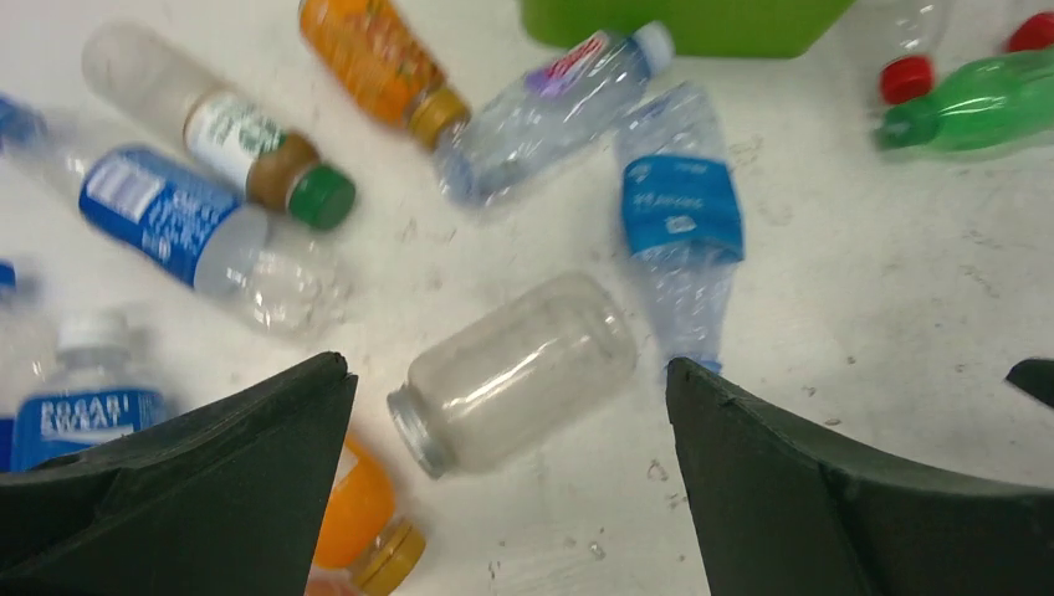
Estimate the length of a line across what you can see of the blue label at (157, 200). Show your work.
Real size ~ 5.1 cm
Edges: (131, 244), (179, 165)
Size in the image = sqrt((179 - 131)**2 + (244 - 165)**2) = 92 px
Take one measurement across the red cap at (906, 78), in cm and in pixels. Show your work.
Real size ~ 2.9 cm
Edges: (899, 58), (914, 98)
Size in the image = sqrt((914 - 899)**2 + (98 - 58)**2) = 43 px
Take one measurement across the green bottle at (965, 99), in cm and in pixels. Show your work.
Real size ~ 5.7 cm
Edges: (959, 69), (976, 148)
Size in the image = sqrt((976 - 959)**2 + (148 - 69)**2) = 81 px
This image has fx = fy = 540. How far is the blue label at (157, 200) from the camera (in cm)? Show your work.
Depth = focal length * real size / size in the image = 540 * 5.1 / 92 = 29.9 cm
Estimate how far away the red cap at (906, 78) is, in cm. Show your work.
Depth = focal length * real size / size in the image = 540 * 2.9 / 43 = 36.4 cm
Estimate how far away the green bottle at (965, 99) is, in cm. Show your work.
Depth = focal length * real size / size in the image = 540 * 5.7 / 81 = 38.0 cm
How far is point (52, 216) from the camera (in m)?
0.338
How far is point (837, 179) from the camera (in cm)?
38.6
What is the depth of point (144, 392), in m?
0.285
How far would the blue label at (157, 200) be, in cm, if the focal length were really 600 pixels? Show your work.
Depth = focal length * real size / size in the image = 600 * 5.1 / 92 = 33.3 cm
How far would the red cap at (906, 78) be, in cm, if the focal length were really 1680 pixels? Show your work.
Depth = focal length * real size / size in the image = 1680 * 2.9 / 43 = 113.3 cm
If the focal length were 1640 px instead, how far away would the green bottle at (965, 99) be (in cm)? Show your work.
Depth = focal length * real size / size in the image = 1640 * 5.7 / 81 = 115.4 cm
